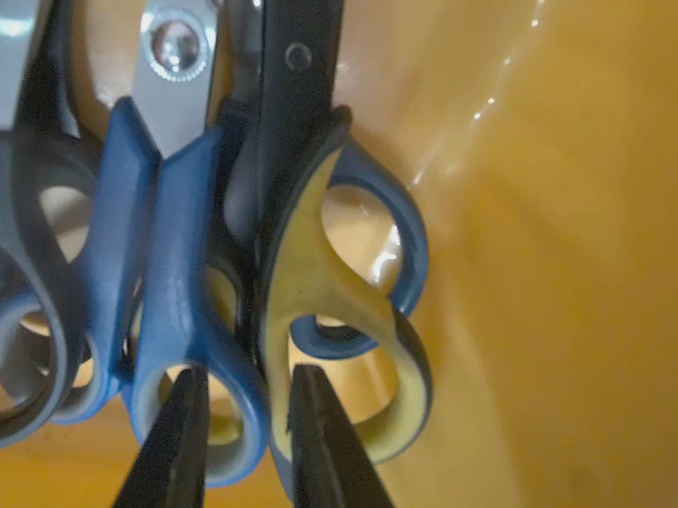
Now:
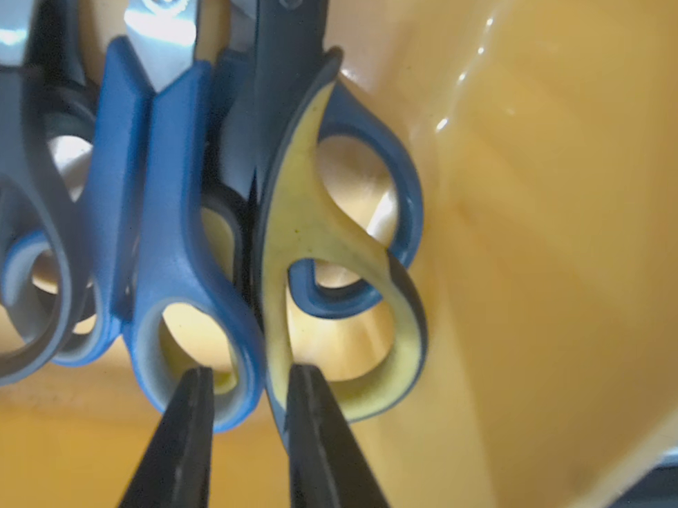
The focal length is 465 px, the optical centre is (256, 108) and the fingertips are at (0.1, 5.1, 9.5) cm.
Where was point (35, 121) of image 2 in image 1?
[26, 182]
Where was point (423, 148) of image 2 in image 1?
[429, 191]
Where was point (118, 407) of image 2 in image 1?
[117, 452]
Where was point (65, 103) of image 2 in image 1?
[58, 157]
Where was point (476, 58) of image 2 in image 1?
[486, 108]
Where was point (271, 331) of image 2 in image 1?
[274, 385]
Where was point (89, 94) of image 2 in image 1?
[85, 149]
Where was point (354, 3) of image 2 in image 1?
[362, 55]
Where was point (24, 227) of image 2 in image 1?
[13, 291]
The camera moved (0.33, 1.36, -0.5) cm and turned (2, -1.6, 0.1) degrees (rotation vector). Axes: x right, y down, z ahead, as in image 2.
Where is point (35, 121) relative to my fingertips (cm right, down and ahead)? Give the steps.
Match in image 1: (26, 182)
Lens distortion: small
Without the rotation = (26, 182) rotated by (-2, 1.6, -0.1) degrees = (41, 198)
Disparity in y = 198 - 121 = 77 px
Pixels from centre = 198 - 108 = 90 px
Depth = (focal length * move down - pixels from centre * move ahead) / disparity = (465 * 1.36 - 90 * (-0.5)) / 77 = (632.4 - (-45)) / 77 = 677.4 / 77 = 8.8 cm
Right of the camera = (x - centre x) * depth / focal length = (35 - 256) * 8.8 / 465 = -4.2 cm
Down from the camera = (y - centre y) * depth / focal length = (121 - 108) * 8.8 / 465 = 0.2 cm
Offset = (right, down, depth) - fingertips = (-4.2, 0.2, 8.8) - (0.1, 5.1, 9.5) = (-4.3, -4.9, -0.7) cm
If I closed now, would that point be between the fingertips? no
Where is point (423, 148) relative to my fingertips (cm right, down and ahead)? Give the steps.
Match in image 1: (429, 191)
Lens distortion: small
Without the rotation = (429, 191) rotated by (-2, 1.6, -0.1) degrees = (445, 209)
Disparity in y = 209 - 148 = 61 px
Pixels from centre = 209 - 108 = 101 px
Depth = (focal length * move down - pixels from centre * move ahead) / disparity = (465 * 1.36 - 101 * (-0.5)) / 61 = (632.4 - (-50.5)) / 61 = 682.9 / 61 = 11.2 cm
Right of the camera = (x - centre x) * depth / focal length = (423 - 256) * 11.2 / 465 = 4.0 cm
Down from the camera = (y - centre y) * depth / focal length = (148 - 108) * 11.2 / 465 = 1.0 cm
Offset = (right, down, depth) - fingertips = (4.0, 1.0, 11.2) - (0.1, 5.1, 9.5) = (3.9, -4.1, 1.7) cm
If I closed now, would that point be between the fingertips? no
